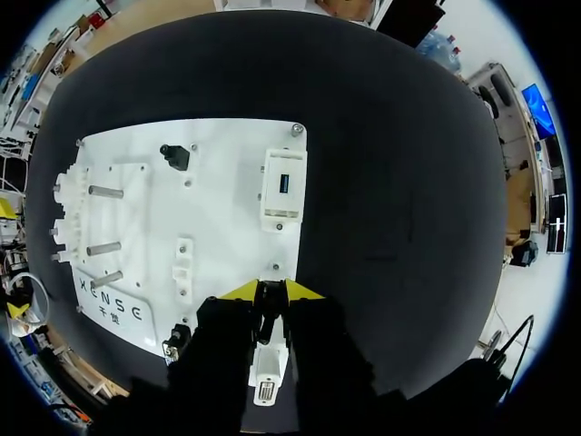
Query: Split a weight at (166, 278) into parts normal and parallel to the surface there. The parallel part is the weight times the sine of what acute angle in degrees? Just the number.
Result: 0
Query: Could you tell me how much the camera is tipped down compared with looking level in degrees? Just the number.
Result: 85
